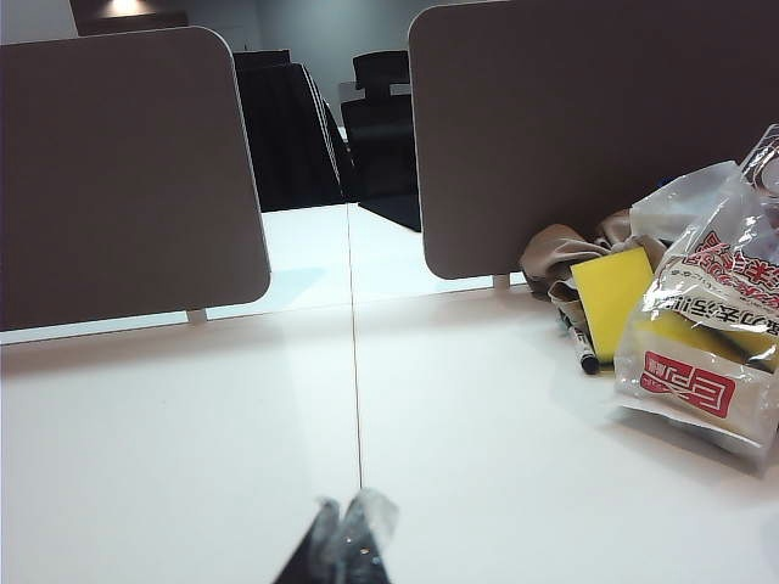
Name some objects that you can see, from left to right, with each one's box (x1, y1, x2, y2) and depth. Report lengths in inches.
1. dark brown desk divider: [0, 28, 270, 330], 25.0 in
2. black office chair: [236, 51, 353, 212], 107.1 in
3. black office chair: [341, 51, 421, 232], 115.1 in
4. dark brown desk divider: [410, 0, 779, 279], 25.5 in
5. brown cloth: [520, 209, 666, 332], 25.5 in
6. black marker pen: [560, 311, 600, 375], 20.8 in
7. yellow sponge: [572, 247, 652, 364], 20.8 in
8. clear plastic bag: [615, 173, 779, 462], 15.5 in
9. clear plastic bag: [629, 161, 740, 243], 21.2 in
10. yellow sponge: [635, 310, 745, 364], 16.4 in

